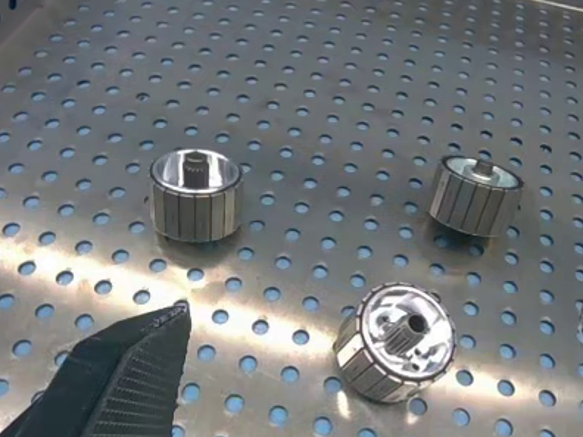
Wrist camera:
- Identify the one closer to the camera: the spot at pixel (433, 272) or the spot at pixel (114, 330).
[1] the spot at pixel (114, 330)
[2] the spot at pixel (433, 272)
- 1
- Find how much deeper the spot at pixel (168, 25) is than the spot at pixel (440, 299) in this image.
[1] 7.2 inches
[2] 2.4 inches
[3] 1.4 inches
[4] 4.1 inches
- 4
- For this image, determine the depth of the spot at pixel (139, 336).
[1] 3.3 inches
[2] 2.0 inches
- 1
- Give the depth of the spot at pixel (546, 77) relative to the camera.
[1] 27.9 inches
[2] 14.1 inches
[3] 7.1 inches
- 2
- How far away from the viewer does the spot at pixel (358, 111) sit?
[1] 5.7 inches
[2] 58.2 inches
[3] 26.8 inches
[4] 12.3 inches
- 4
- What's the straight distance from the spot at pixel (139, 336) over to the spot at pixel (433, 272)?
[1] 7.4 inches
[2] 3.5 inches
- 1
